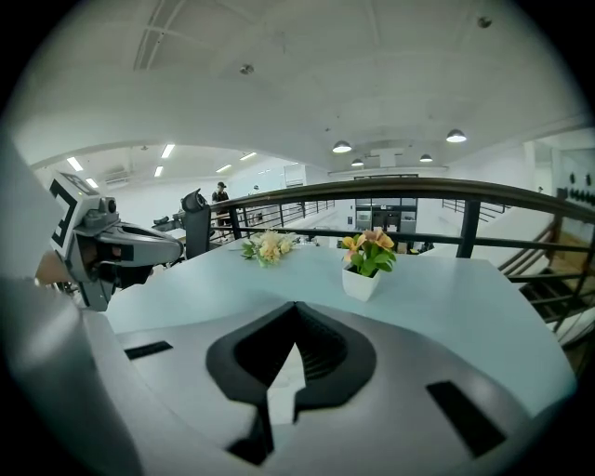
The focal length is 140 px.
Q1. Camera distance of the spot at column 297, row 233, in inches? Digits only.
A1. 29.4

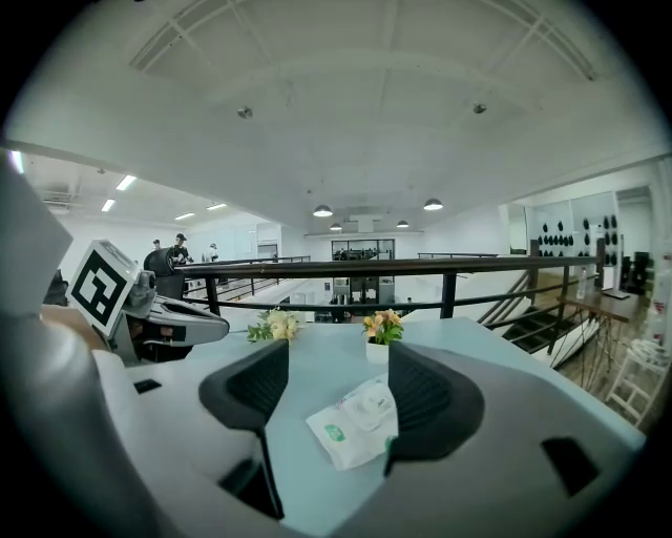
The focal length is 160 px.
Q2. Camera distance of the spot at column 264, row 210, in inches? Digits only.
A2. 158.8

